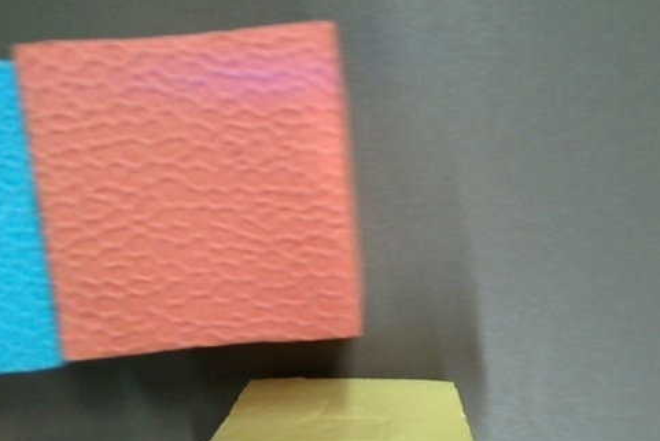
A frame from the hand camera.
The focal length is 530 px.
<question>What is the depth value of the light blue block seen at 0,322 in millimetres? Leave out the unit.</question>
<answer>102</answer>
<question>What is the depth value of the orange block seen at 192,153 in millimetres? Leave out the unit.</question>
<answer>99</answer>
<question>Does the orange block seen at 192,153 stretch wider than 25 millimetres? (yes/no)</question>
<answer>yes</answer>
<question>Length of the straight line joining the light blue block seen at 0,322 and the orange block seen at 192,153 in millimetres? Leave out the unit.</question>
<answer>50</answer>
